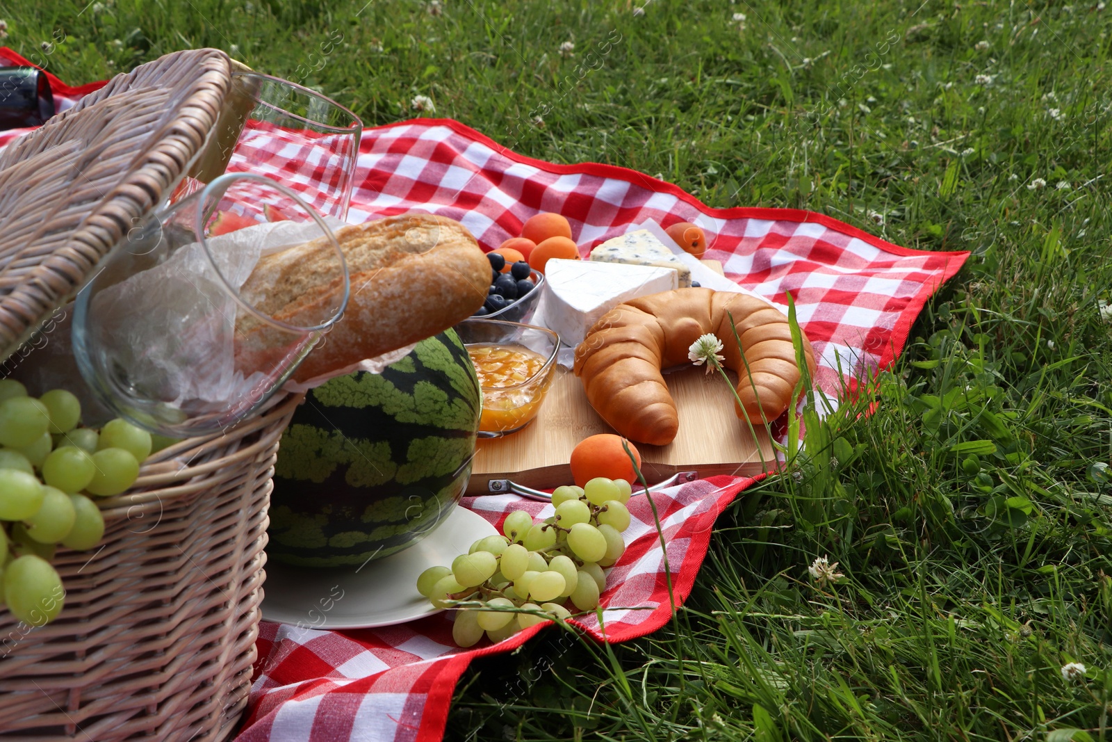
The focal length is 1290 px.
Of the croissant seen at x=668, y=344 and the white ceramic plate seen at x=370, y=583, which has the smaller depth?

the white ceramic plate

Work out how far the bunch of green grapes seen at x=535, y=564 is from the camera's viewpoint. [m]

0.782 metres

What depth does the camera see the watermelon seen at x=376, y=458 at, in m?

0.781 metres

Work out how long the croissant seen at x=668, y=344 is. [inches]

7.2 inches

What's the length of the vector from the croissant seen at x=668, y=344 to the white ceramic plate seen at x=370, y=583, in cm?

33.8 centimetres

